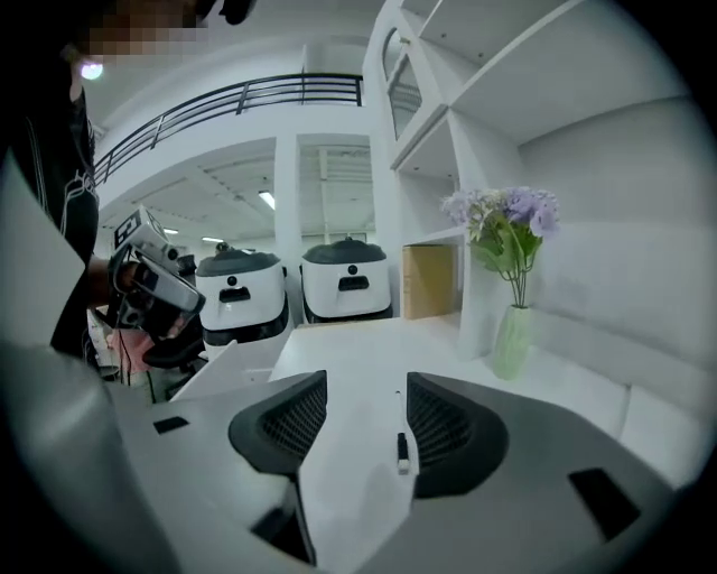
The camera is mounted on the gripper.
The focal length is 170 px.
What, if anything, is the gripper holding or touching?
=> The gripper doesn't appear to be holding anything; its jaws are open.
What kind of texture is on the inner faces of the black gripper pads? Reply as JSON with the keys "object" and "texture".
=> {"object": "gripper pads", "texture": "fine grid or mesh-like"}
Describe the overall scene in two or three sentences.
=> A wide fisheye view shows a white tabletop beside white shelving in a bright, mostly white indoor space. A vase of flowers stands on the right, and two rounded white machines with dark tops are in the background. A person in dark clothing stands at the left holding a device, and a black railing runs along an upper level.
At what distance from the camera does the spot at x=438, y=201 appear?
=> approx. 0.511 metres
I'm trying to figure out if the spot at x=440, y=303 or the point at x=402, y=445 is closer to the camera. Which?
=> the point at x=402, y=445
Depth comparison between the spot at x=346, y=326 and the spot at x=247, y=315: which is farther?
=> the spot at x=247, y=315
